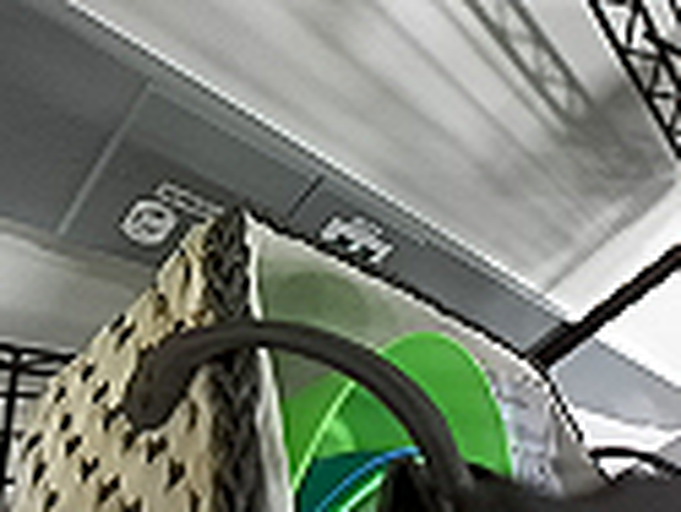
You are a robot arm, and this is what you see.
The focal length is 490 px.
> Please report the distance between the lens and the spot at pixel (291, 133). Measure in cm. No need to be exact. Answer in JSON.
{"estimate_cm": 36}
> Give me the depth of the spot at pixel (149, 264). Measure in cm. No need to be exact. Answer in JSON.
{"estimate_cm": 34}
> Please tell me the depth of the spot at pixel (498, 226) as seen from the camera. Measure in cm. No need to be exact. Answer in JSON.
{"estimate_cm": 52}
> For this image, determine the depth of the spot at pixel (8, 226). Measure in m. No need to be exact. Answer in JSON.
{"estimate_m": 0.33}
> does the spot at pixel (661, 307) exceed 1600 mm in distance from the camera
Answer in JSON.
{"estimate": false}
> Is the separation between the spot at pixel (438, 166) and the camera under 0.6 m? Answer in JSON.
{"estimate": true}
